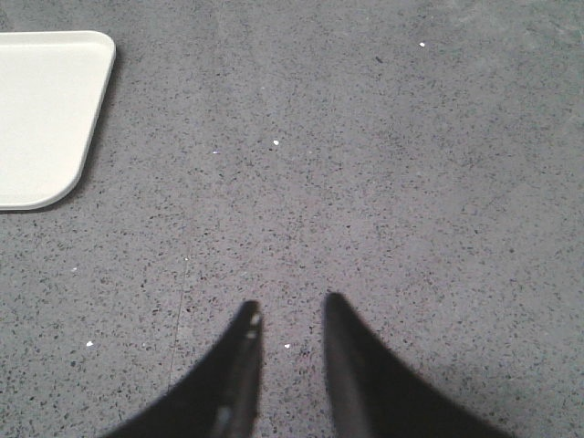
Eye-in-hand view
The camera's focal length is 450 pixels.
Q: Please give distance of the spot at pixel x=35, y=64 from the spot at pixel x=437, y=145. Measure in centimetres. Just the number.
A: 39.5
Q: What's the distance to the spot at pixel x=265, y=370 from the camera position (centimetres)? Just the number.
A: 28.0
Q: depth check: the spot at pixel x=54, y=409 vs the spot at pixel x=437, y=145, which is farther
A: spot at pixel x=437, y=145
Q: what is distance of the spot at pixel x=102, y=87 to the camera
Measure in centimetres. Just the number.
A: 41.2
